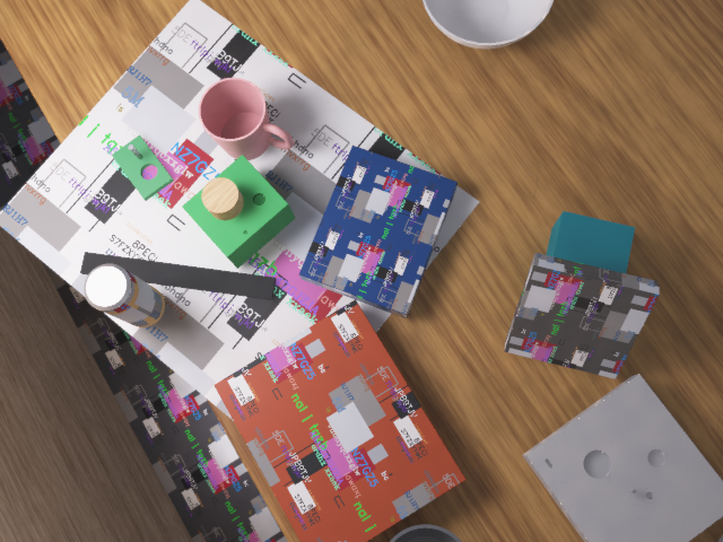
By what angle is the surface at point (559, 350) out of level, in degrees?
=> Approximately 56 degrees.
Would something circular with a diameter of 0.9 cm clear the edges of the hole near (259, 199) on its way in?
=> Yes.
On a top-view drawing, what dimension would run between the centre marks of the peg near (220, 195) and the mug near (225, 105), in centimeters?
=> Approximately 11.1 cm.
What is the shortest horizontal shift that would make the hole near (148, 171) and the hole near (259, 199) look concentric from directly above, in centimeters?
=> Approximately 16.6 cm.
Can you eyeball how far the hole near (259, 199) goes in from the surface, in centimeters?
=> Approximately 0.6 cm.
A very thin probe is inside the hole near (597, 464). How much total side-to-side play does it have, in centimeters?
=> Approximately 3.1 cm.
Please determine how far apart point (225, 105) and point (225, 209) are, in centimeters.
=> Approximately 16.6 cm.
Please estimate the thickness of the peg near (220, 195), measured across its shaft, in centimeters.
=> Approximately 4.3 cm.
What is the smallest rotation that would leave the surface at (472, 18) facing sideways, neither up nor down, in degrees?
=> Approximately 90 degrees.
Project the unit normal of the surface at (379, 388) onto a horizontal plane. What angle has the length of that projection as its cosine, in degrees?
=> Approximately 90 degrees.
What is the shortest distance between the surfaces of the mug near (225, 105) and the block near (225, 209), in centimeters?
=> Approximately 0.9 cm.
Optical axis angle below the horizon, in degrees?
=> Approximately 77 degrees.
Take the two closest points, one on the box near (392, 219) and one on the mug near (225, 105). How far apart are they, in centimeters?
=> Approximately 6.8 cm.
